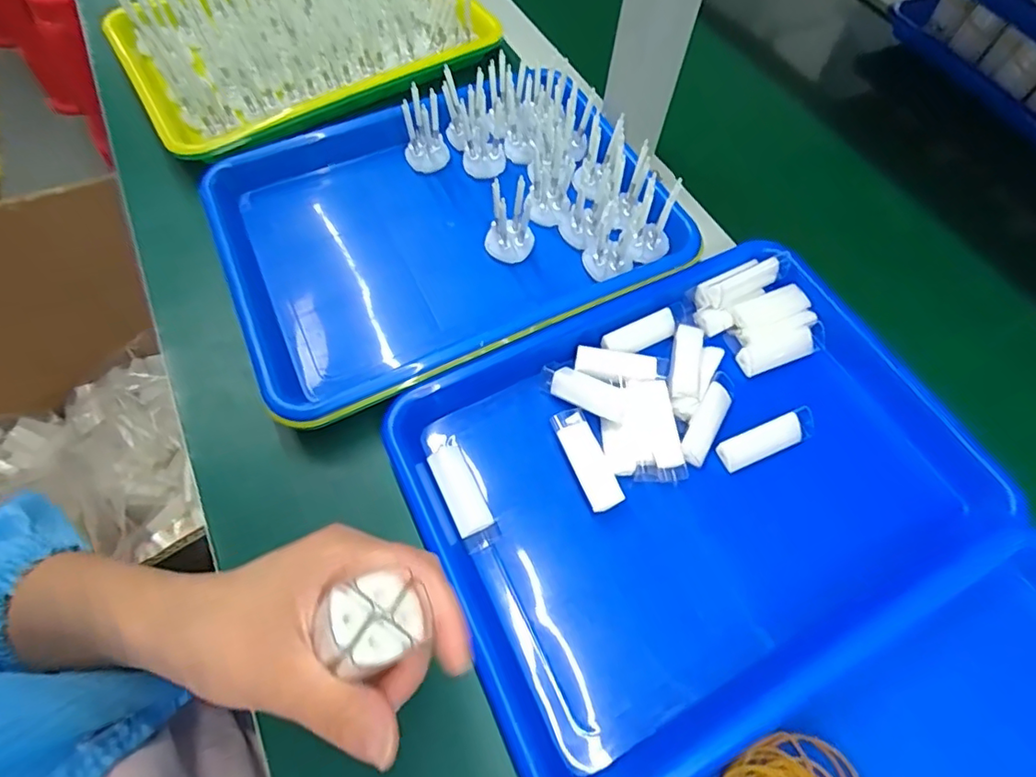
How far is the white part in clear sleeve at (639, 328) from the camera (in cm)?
41.0
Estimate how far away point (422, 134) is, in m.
0.452
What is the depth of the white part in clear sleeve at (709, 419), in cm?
37.8
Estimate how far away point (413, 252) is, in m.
0.404
